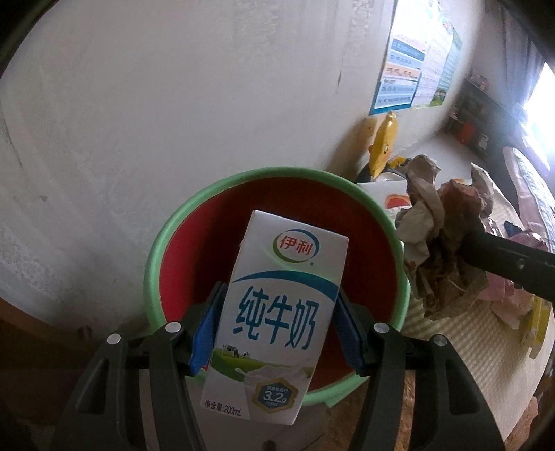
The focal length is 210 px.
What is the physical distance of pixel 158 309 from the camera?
141 mm

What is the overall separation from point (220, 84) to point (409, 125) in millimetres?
1010

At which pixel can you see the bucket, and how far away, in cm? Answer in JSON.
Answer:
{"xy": [155, 257], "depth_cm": 16.6}

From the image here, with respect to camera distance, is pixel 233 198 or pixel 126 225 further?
pixel 126 225

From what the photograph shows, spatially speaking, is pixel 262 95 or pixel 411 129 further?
pixel 411 129

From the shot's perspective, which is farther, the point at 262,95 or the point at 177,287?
the point at 262,95

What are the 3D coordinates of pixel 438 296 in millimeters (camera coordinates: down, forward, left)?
(39, 99, -98)

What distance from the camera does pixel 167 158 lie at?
0.924 ft

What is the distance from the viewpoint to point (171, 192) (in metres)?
0.33

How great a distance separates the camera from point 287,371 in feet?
0.27

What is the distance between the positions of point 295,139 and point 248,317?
0.43 metres

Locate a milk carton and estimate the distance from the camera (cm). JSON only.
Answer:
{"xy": [273, 312], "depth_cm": 8.9}

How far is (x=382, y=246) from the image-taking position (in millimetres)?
202

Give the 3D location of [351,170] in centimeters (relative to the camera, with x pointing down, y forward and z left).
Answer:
(-23.5, 73.9, -27.4)

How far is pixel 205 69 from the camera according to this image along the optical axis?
0.21m

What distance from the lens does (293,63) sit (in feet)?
0.93

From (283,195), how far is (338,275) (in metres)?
0.18

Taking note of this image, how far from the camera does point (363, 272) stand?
0.754 feet

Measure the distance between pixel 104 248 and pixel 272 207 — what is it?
0.32 metres
